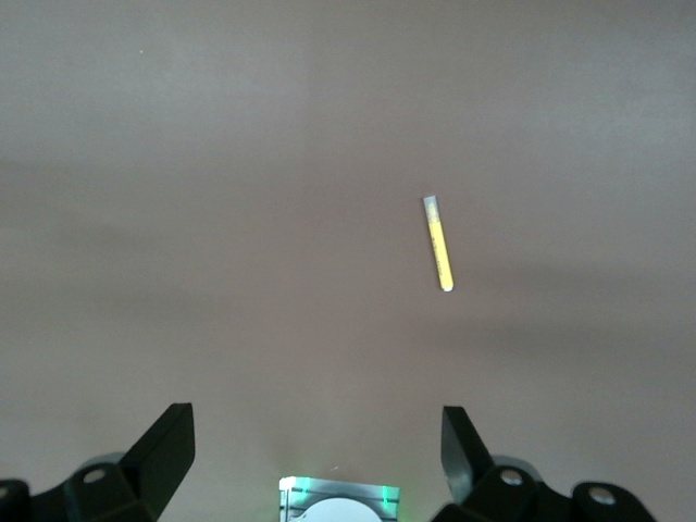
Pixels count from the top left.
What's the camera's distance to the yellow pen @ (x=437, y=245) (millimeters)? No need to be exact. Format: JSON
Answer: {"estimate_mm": 570}
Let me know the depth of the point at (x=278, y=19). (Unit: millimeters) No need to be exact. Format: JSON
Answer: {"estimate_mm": 514}
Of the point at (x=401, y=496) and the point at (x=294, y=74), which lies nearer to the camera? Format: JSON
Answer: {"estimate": "point at (x=294, y=74)"}
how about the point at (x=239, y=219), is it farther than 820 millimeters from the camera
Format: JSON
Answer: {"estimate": false}
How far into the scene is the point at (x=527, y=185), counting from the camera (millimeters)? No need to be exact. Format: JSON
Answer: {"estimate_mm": 546}
